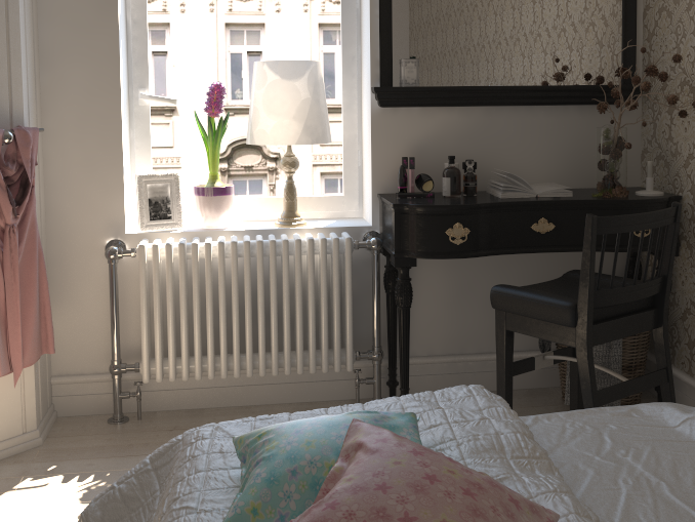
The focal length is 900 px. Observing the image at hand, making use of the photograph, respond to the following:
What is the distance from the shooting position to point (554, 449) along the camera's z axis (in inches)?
74.4

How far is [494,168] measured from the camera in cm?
355

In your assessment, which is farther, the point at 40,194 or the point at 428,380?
the point at 428,380

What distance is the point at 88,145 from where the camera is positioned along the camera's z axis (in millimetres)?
3399

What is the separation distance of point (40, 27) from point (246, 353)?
143cm

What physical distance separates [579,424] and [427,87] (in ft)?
5.80

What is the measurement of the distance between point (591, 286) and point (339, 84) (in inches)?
60.5

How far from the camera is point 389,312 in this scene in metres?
3.60

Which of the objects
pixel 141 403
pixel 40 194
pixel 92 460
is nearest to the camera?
pixel 92 460

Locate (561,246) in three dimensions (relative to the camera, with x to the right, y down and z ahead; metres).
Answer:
(0.78, -0.05, 3.31)

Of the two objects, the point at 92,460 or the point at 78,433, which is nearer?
the point at 92,460

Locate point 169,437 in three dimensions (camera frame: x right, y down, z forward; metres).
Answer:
(-0.63, 0.62, 3.33)

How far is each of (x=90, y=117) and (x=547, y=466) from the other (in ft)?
7.66

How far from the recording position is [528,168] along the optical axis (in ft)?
11.9

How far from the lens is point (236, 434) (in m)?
1.94

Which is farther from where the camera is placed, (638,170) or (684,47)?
(638,170)

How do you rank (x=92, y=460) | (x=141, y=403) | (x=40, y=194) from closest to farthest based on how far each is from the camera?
1. (x=92, y=460)
2. (x=40, y=194)
3. (x=141, y=403)

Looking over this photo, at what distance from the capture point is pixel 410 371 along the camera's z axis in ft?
12.2

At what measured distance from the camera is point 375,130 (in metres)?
3.52

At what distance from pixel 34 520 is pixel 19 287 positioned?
0.80m

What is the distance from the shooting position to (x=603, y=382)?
3.41 meters

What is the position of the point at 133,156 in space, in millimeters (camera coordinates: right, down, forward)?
(-870, -428, 3687)

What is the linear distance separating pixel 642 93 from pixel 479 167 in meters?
0.73
